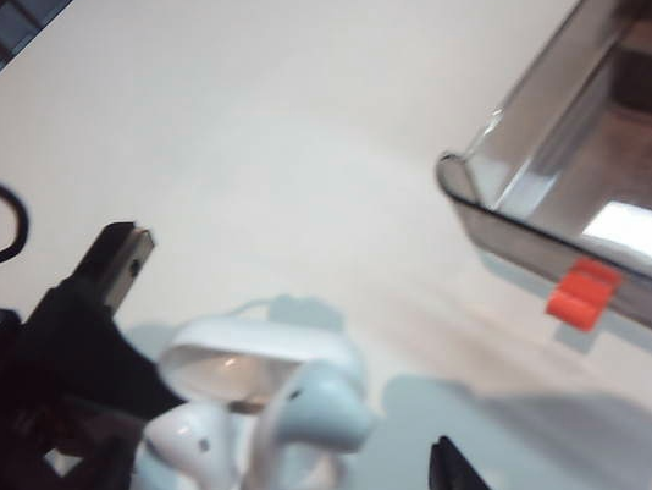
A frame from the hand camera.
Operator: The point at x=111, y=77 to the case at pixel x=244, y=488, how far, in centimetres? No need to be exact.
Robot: 53 cm
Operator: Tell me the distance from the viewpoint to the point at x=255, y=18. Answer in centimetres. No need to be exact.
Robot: 50 cm
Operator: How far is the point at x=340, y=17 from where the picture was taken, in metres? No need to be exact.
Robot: 0.45 m
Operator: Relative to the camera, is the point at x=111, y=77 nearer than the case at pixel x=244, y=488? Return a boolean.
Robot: false
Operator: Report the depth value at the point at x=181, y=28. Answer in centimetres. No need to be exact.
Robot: 55 cm
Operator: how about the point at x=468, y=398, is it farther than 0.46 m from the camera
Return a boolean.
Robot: false
